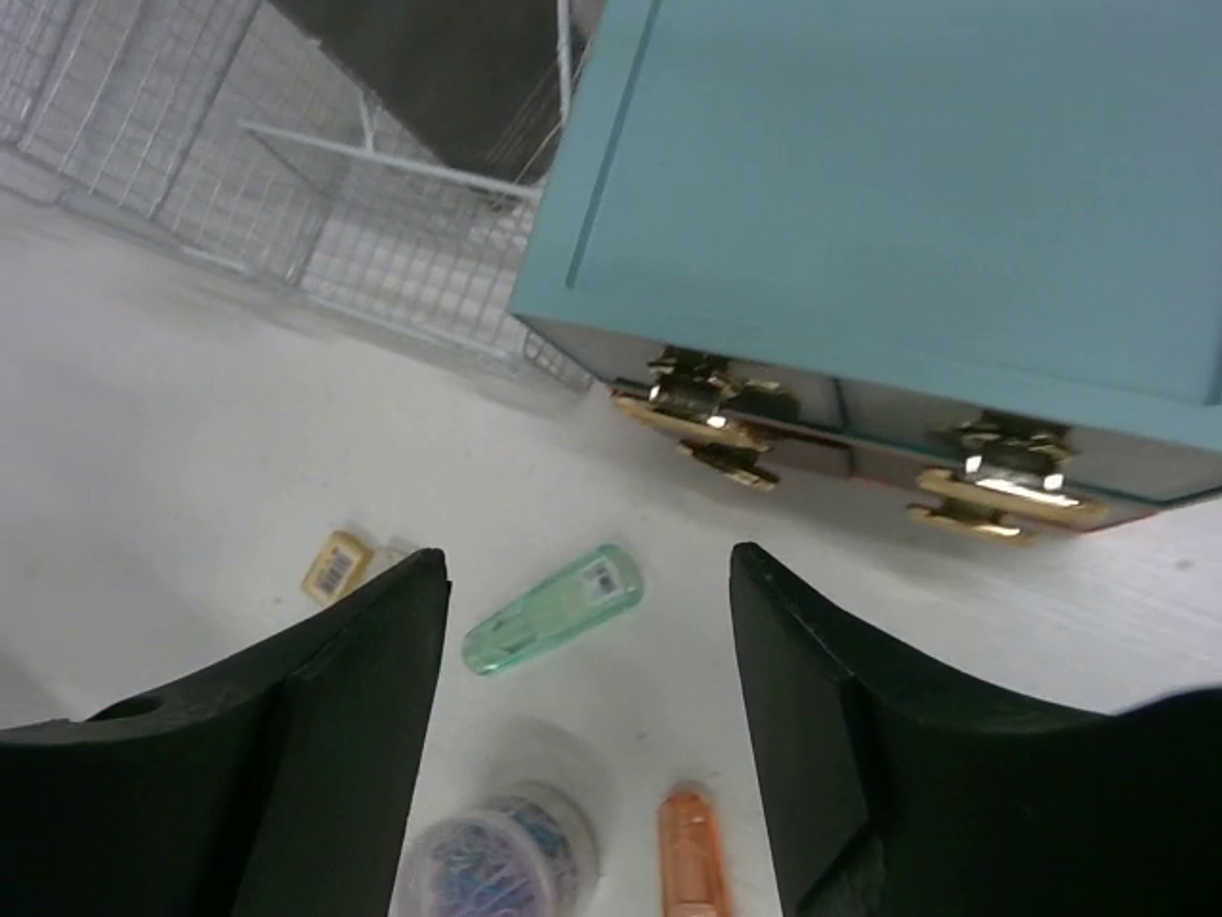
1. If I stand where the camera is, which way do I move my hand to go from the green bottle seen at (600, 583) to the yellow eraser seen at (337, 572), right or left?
left
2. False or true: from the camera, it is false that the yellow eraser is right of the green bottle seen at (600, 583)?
true
